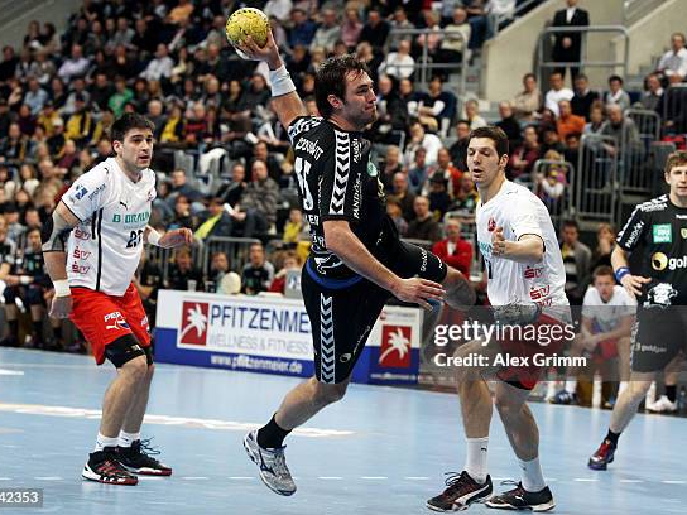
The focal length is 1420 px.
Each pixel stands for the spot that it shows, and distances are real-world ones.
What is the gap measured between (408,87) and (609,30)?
3.28m

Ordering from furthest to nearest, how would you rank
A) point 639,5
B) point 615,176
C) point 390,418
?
point 639,5 → point 615,176 → point 390,418

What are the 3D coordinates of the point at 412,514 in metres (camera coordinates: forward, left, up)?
(7.80, -0.38, -1.41)

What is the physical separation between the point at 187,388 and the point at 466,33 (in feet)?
35.7

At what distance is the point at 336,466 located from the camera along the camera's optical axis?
9.67 metres

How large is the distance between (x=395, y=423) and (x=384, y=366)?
4.64m

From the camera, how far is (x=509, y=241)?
24.8ft

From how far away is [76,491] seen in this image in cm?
796

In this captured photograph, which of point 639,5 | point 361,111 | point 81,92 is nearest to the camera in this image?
point 361,111

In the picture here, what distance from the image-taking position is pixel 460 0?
25335 mm

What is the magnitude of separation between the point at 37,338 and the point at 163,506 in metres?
14.3

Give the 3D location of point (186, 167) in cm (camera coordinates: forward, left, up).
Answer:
(2442, 270, 155)

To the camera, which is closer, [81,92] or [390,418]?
[390,418]

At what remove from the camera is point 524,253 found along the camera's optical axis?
7574 mm

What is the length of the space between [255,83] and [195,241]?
200 inches

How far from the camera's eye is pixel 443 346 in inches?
460

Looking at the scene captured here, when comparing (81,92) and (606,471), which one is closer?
(606,471)

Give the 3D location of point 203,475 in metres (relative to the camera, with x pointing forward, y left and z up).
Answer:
(8.88, 0.87, -1.36)

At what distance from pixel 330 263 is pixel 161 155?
17.8 m

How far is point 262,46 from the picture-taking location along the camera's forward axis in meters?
7.70

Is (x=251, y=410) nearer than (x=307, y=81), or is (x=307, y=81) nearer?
(x=251, y=410)

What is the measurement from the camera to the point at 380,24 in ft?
81.4

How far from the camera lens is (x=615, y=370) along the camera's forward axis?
15.4 metres
